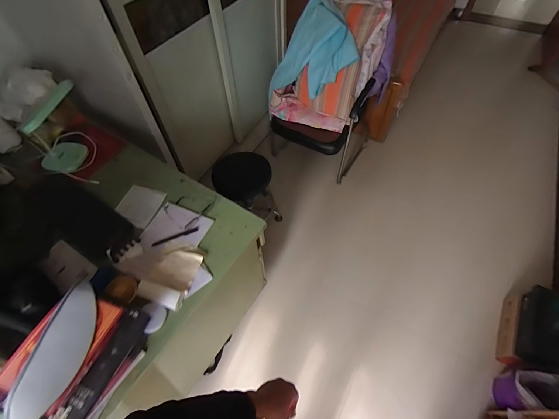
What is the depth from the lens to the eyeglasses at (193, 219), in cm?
97.6
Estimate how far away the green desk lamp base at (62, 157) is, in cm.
110.3
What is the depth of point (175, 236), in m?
0.921
